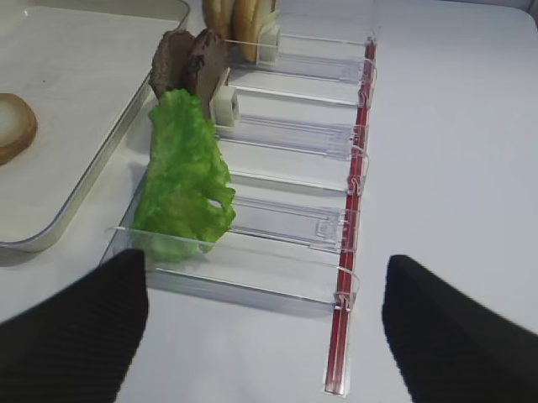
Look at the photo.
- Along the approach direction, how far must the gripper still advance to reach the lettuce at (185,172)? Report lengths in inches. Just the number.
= 6.3
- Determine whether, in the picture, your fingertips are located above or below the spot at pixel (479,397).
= above
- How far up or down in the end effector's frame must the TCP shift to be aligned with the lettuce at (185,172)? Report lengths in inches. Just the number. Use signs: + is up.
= -0.9
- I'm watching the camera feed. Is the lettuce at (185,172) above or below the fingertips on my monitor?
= above
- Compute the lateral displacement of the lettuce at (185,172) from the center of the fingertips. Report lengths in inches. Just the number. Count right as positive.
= -2.2
